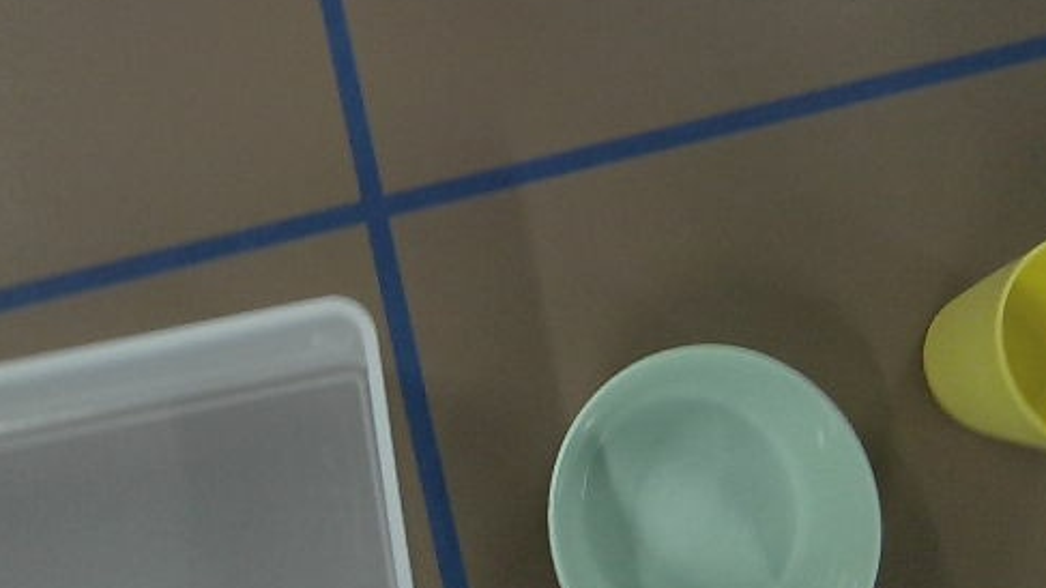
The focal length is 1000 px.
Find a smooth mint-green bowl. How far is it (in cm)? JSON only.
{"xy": [714, 503], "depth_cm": 40.0}
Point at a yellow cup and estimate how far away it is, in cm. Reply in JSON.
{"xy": [1034, 357], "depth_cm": 40.6}
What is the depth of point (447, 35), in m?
0.477
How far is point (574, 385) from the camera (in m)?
0.433
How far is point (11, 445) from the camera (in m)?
0.429
